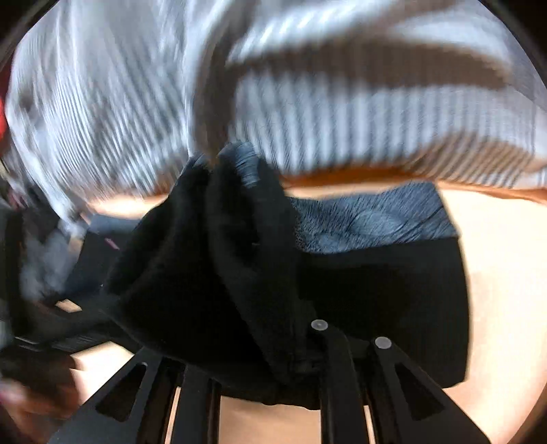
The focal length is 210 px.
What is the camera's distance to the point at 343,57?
0.12m

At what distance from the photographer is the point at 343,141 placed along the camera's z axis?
19.3 cm

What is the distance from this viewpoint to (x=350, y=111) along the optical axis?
166mm

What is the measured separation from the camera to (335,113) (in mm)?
171

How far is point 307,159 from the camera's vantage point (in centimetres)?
21.7

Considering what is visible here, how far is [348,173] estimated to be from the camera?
224mm

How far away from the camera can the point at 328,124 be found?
182 mm

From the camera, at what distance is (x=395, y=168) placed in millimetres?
205
